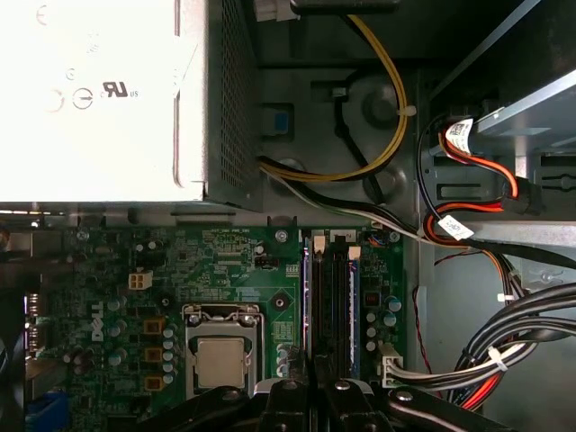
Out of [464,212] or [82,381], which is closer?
[464,212]

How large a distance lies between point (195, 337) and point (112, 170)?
0.16 meters

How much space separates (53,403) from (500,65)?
311 mm

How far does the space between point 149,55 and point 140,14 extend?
0.01 m

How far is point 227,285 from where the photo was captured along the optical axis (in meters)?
0.23

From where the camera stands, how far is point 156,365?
0.756 feet

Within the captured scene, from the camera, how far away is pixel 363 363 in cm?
21.9

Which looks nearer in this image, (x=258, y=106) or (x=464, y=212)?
(x=464, y=212)

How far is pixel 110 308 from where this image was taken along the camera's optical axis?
227 mm

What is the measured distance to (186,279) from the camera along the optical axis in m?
0.23

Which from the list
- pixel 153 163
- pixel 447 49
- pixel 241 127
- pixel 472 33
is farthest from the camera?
pixel 447 49

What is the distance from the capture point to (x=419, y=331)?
0.24 m

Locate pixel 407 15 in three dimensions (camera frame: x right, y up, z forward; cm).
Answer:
(5.6, 9.5, 16.4)

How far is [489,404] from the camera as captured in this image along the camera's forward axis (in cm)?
24.5

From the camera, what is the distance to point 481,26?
168 millimetres

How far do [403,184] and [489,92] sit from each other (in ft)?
0.28

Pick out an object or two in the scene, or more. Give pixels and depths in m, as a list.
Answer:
- CPU (220,361): 0.226 m

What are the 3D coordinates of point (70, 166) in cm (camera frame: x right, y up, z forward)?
(-5.6, 1.4, 9.2)
